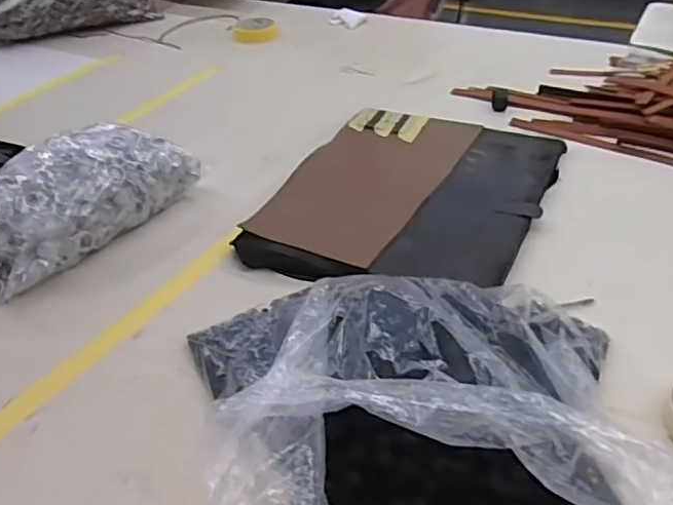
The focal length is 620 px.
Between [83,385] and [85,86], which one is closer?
[83,385]

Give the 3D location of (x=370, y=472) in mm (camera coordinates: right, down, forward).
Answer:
(21, 141, 415)

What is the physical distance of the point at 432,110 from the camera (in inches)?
37.35

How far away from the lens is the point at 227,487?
1.209 ft

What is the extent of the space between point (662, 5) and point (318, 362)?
1.286 meters

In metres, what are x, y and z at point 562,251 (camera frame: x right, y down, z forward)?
(0.223, -0.002, 0.645)

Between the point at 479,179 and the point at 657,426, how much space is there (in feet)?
1.038

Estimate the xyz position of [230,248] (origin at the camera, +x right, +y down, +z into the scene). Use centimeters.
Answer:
(-11.2, -0.5, 64.5)

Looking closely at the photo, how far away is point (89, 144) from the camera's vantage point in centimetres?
64.7

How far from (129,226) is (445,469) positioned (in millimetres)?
419

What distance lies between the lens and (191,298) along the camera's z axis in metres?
0.592

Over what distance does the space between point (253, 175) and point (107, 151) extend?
0.201 metres

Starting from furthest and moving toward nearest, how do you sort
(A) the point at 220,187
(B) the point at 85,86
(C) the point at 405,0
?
(C) the point at 405,0 → (B) the point at 85,86 → (A) the point at 220,187

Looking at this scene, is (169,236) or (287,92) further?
(287,92)

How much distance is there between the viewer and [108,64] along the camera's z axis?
3.448 feet

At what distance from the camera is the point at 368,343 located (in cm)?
45.1

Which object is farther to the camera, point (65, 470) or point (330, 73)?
point (330, 73)

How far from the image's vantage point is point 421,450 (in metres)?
0.428

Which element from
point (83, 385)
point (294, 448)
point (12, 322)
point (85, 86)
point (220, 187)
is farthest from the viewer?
point (85, 86)

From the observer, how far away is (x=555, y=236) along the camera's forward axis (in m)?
0.664

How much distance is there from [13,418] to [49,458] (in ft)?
0.171

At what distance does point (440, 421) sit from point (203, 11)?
3.769ft

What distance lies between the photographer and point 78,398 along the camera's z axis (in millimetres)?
492
